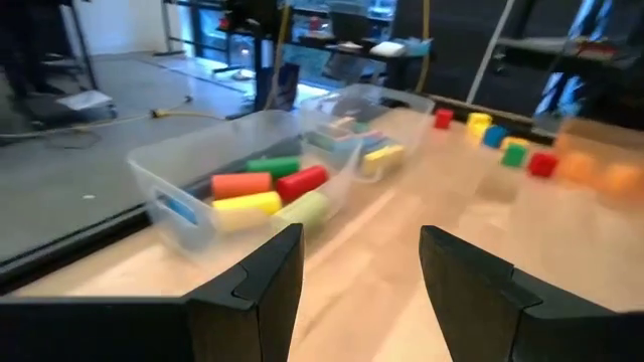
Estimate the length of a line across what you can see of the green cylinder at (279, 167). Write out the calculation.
Real span ≈ 6.1 cm
Edge pixels: (246, 170), (299, 166)
Span in the image = √((299 − 246)² + (170 − 166)²) = 53 px
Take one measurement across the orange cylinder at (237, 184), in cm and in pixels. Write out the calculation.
Real span ≈ 6.2 cm
Edge pixels: (211, 187), (270, 182)
Span in the image = √((270 − 211)² + (187 − 182)²) = 59 px
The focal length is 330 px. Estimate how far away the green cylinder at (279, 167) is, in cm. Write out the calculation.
Depth = focal length × real span / span in the image = 330 × 6.1 / 53 = 38.0 cm
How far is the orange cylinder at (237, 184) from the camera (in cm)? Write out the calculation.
Depth = focal length × real span / span in the image = 330 × 6.2 / 59 = 34.7 cm
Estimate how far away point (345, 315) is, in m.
0.251
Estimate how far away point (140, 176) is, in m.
0.259
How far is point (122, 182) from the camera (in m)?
1.892
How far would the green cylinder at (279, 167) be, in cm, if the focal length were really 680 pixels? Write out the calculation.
Depth = focal length × real span / span in the image = 680 × 6.1 / 53 = 78.3 cm
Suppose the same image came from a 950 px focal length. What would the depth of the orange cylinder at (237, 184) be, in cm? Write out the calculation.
Depth = focal length × real span / span in the image = 950 × 6.2 / 59 = 99.8 cm
